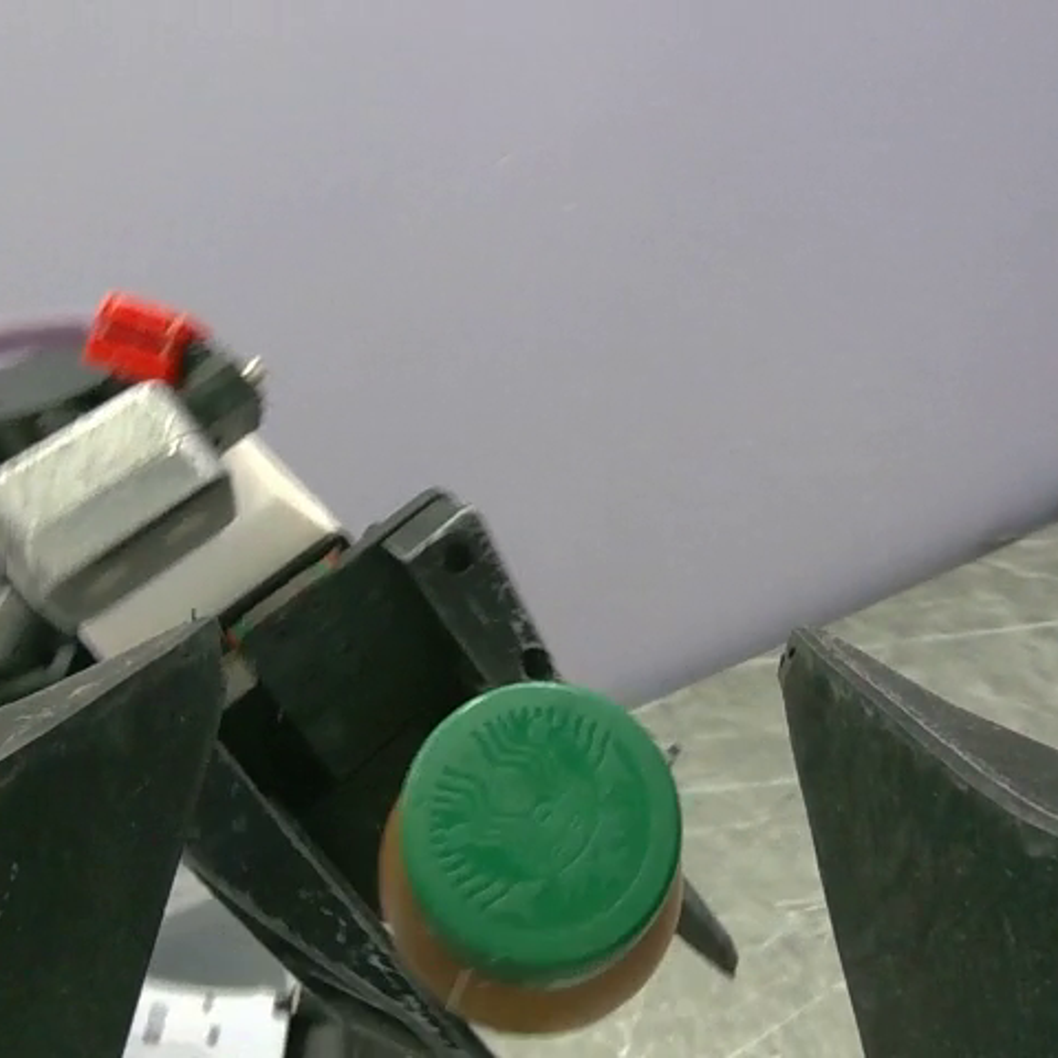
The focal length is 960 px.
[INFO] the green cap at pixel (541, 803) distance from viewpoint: 12.8 centimetres
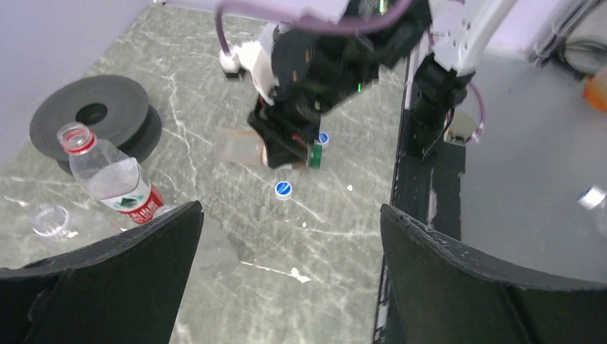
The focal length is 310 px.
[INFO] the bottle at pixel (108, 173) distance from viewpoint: 37.5 centimetres
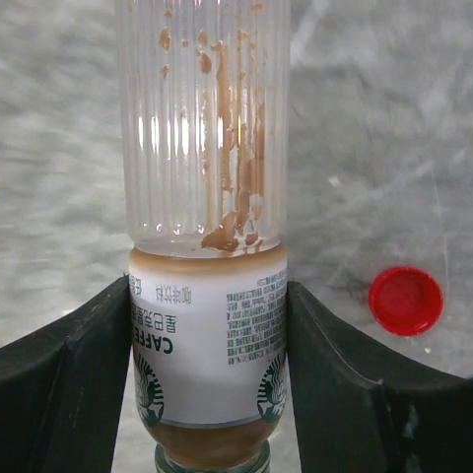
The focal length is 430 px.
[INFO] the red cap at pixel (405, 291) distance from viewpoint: 20.4 centimetres
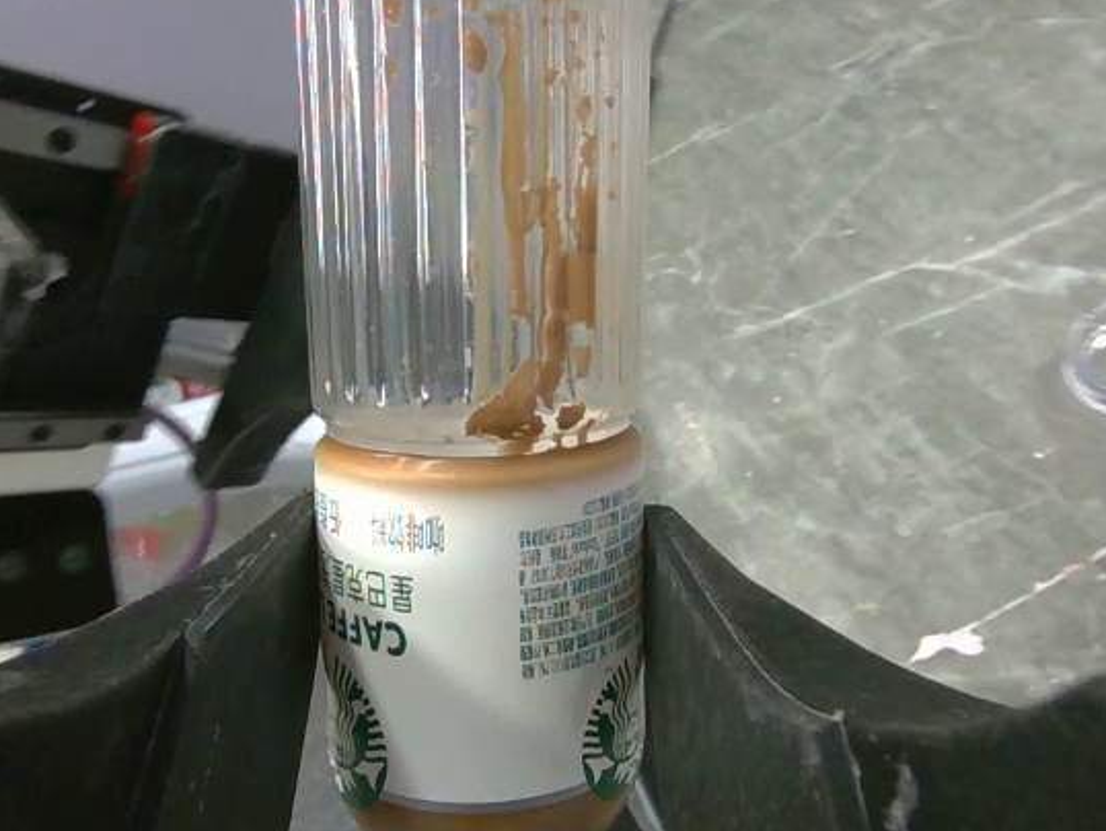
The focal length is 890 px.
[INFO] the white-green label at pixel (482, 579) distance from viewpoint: 11.1 centimetres
